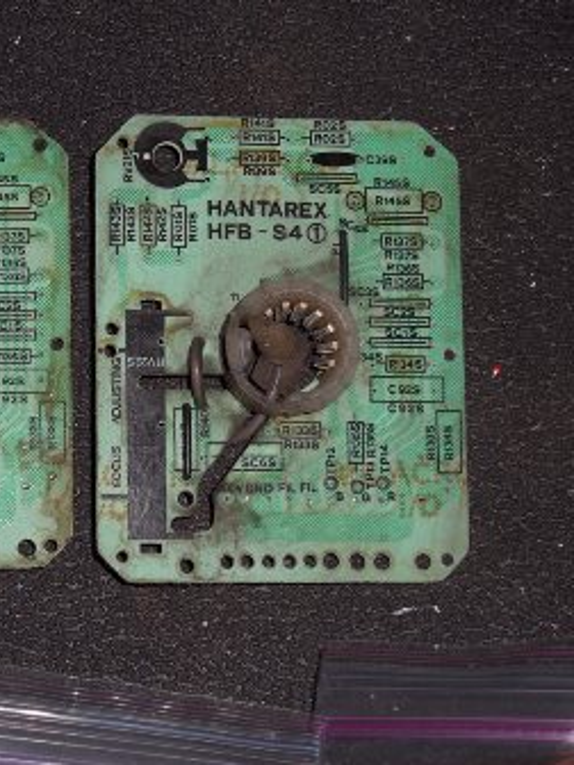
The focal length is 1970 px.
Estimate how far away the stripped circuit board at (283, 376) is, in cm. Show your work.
Opposite edges: (280, 119), (280, 582)
True size ≈ 11.1 cm
Apparent size = 582 - 119 = 463 px
Depth = focal length * true size / apparent size = 1970 * 11.1 / 463 = 47.2 cm
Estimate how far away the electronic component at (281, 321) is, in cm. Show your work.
Opposite edges: (281, 118), (281, 583)
True size ≈ 11.1 cm
Apparent size = 583 - 118 = 465 px
Depth = focal length * true size / apparent size = 1970 * 11.1 / 465 = 47.0 cm
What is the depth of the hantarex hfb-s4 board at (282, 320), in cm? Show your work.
Opposite edges: (282, 118), (282, 582)
True size ≈ 11.1 cm
Apparent size = 582 - 118 = 464 px
Depth = focal length * true size / apparent size = 1970 * 11.1 / 464 = 47.1 cm
